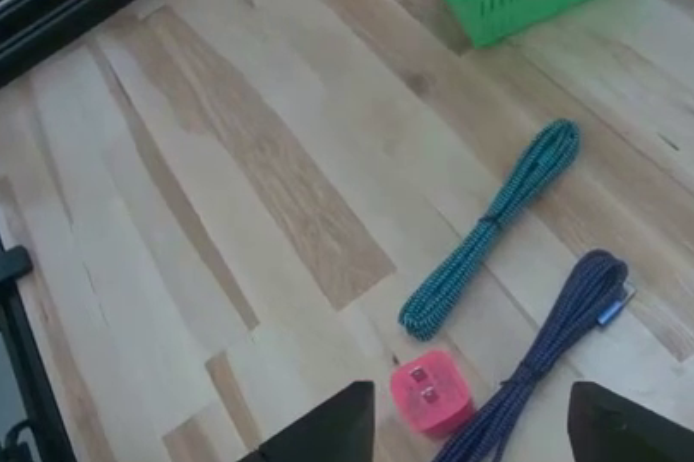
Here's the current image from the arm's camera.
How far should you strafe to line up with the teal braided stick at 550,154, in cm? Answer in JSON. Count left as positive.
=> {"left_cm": -6.8}
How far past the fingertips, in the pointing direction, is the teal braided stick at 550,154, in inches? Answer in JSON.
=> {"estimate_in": 10.2}
